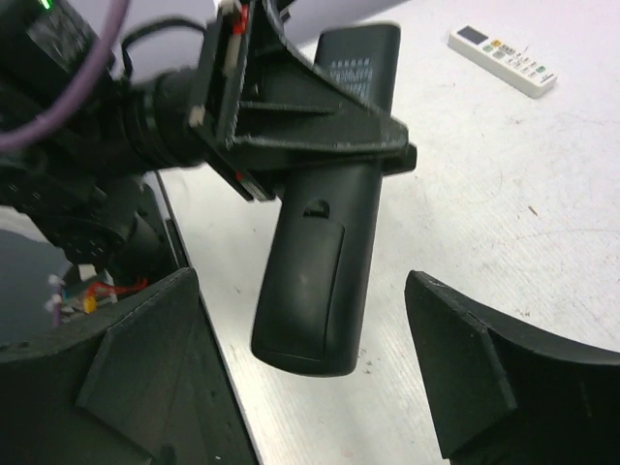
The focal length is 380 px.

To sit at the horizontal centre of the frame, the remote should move left.
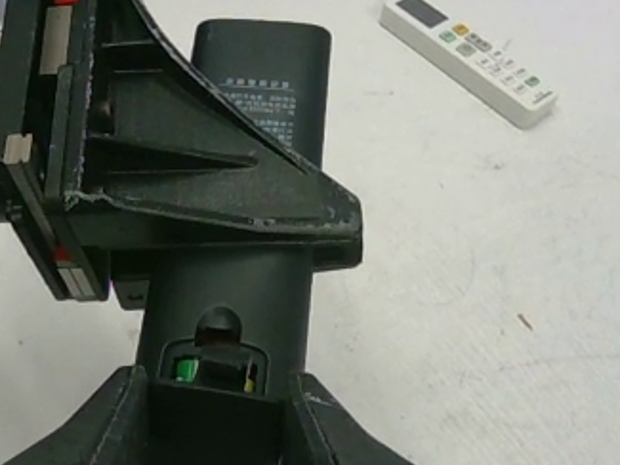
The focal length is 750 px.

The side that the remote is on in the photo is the right.
